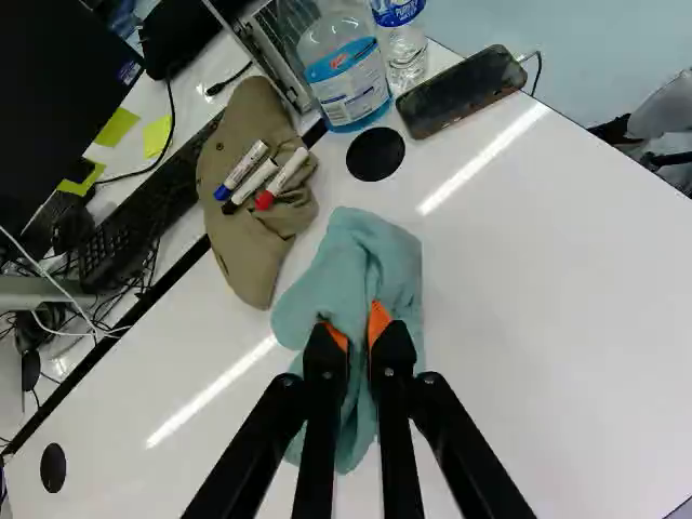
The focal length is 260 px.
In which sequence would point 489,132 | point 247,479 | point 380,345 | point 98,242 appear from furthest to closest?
point 98,242 > point 489,132 > point 380,345 > point 247,479

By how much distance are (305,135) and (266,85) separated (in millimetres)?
93

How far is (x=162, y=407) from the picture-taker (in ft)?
1.353

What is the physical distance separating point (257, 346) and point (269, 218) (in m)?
0.191

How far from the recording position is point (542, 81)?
1.105 meters

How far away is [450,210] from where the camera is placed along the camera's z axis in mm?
337

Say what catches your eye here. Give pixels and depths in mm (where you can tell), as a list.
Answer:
- phone (462, 90): 353 mm
- spray bottle (344, 81): 325 mm
- water bottle (403, 55)
- tan cap (251, 130): 409 mm
- green towel (380, 253)

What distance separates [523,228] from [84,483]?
0.814 meters

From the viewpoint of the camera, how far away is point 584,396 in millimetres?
256

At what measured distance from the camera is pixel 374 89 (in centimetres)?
34.9

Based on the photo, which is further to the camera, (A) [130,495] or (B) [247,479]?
(A) [130,495]

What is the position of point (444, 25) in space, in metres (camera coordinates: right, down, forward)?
(0.463, -1.267, 1.313)

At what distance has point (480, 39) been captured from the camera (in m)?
1.233

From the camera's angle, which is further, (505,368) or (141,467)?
(141,467)

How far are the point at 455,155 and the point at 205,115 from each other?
0.506m

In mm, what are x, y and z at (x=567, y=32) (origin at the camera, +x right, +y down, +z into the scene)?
(953, -1066, 1112)

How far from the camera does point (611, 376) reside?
25.3cm

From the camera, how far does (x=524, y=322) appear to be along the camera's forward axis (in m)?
0.286
